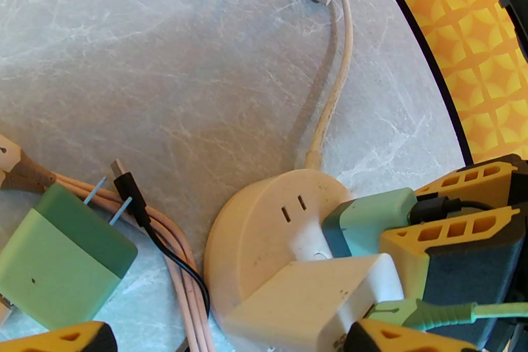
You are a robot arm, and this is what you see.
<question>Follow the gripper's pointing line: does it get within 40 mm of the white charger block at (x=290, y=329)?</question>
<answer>yes</answer>
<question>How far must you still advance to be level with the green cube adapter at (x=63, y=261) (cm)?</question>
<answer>2.0 cm</answer>
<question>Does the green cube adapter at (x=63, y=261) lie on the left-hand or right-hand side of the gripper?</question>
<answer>left</answer>
